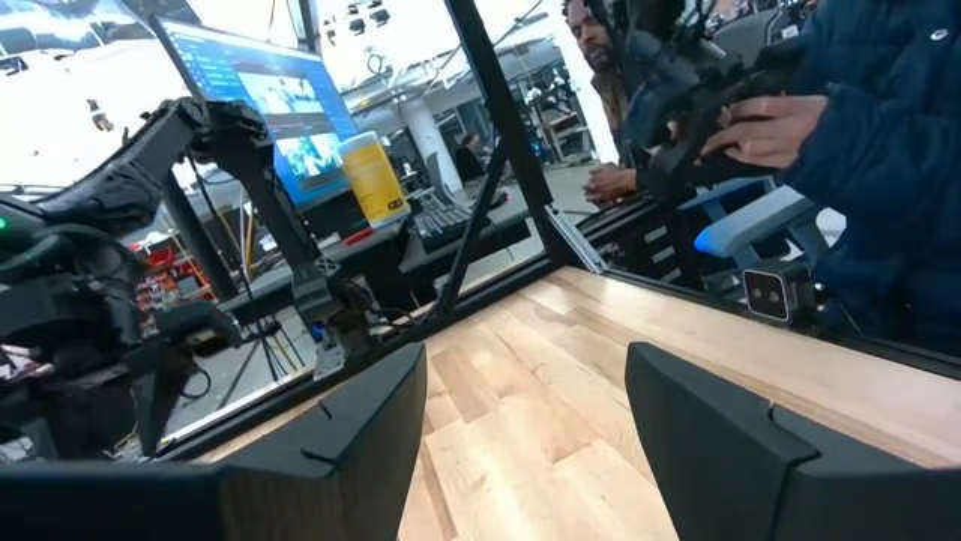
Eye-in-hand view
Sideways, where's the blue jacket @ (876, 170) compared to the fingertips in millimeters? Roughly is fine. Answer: Right: 304 mm
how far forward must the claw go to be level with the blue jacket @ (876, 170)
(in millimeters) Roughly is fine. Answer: About 297 mm
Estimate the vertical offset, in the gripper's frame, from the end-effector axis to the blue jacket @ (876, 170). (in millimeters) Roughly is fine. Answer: Up: 3 mm
